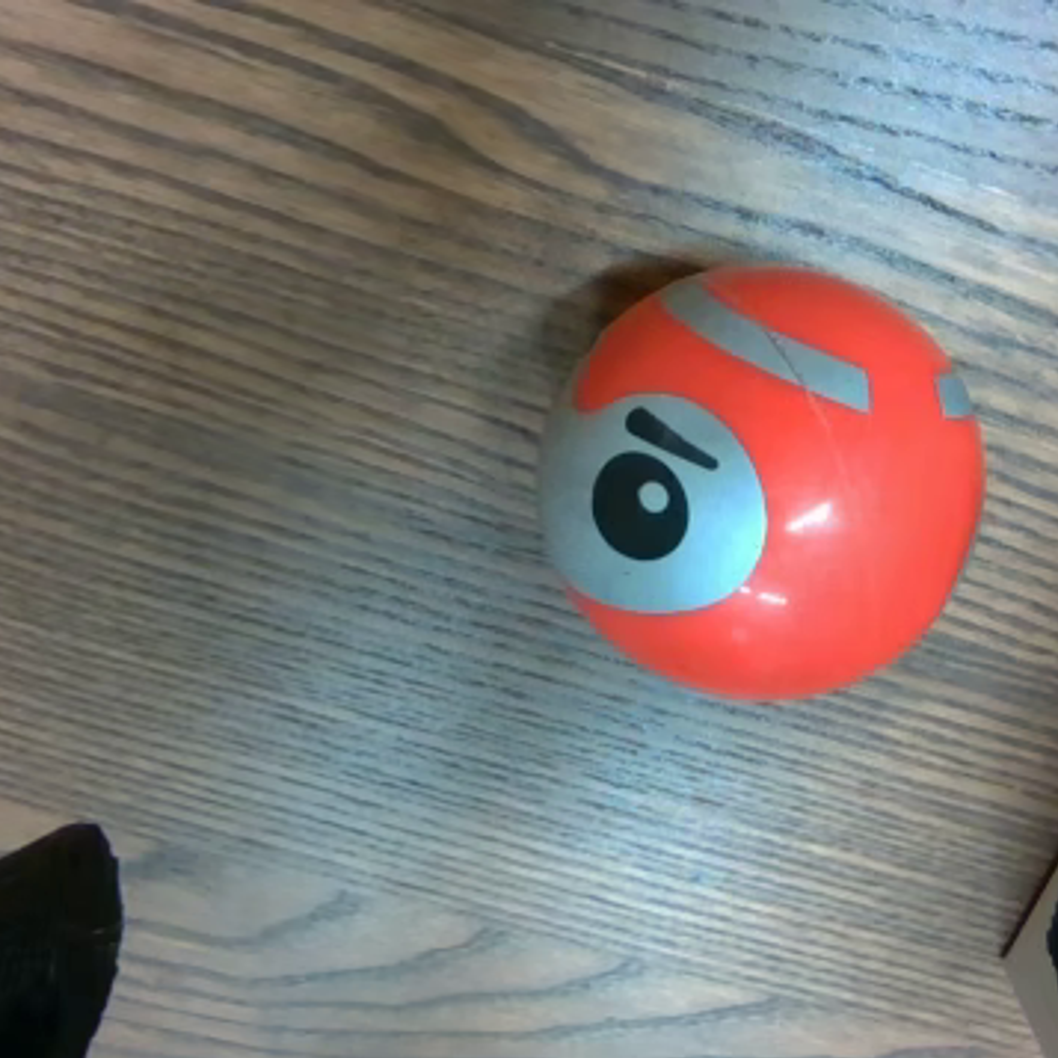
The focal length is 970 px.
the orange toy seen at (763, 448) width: 5.2 centimetres
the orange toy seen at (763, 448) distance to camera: 10.6 centimetres
